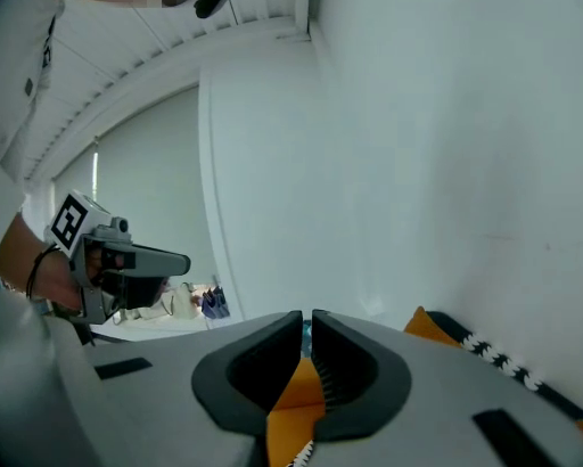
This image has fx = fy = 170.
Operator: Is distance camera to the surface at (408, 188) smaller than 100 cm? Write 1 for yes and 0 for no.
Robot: 1
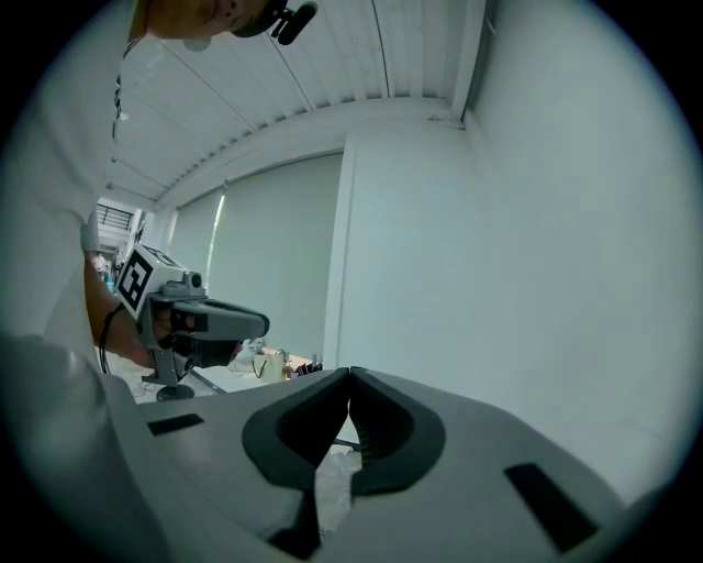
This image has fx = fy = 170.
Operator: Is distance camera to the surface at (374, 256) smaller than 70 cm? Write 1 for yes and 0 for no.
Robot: 0
